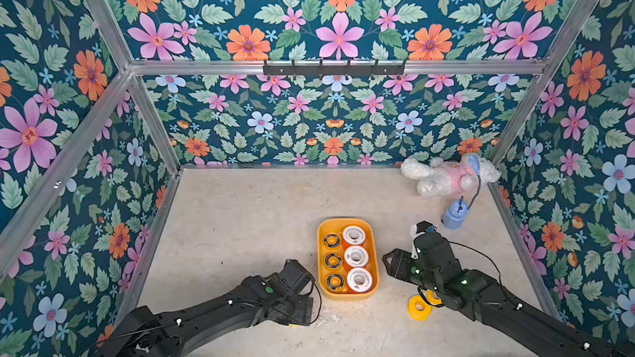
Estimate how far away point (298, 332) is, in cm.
86.1
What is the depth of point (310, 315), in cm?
77.9
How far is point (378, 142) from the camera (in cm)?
118.7
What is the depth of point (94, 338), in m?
0.845
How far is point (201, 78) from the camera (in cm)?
98.9
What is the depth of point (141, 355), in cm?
49.1
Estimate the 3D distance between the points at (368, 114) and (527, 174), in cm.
54.6
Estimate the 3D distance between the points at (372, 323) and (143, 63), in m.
0.966
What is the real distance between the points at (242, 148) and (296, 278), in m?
0.659
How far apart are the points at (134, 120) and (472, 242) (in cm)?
111.1
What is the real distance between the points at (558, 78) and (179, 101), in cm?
112.1
